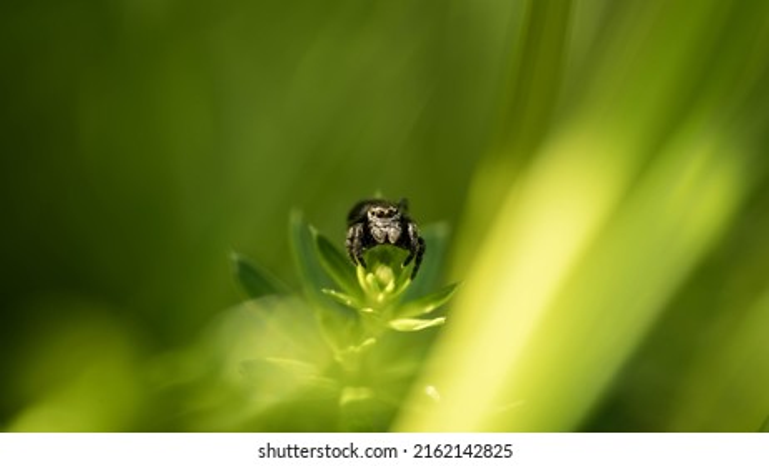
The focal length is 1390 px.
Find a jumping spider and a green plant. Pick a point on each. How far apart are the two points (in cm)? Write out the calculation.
Jumping spider: pixel (383, 230), depth ≈ 8.8 cm
Green plant: pixel (340, 333), depth ≈ 8.7 cm
Offset in the image plane ≈ 0.7 cm
Depth offset = 8.8 - 8.7 = 0.1 cm
Straight-line distance = √(offset in the image plane² + depth offset²) = √(0.7² + 0.1²) = 0.7 cm
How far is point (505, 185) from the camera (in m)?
0.096
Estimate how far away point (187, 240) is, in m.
0.102
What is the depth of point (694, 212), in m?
0.092
